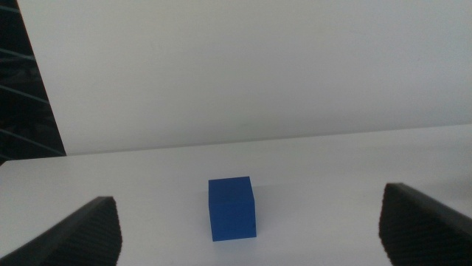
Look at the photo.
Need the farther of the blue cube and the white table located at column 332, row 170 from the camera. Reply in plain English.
Of the two, the blue cube and the white table, the farther is the white table.
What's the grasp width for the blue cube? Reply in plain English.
Measured across, the blue cube comes to 0.048m.
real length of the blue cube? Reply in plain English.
Measured end to end, the blue cube is approximately 0.068m.
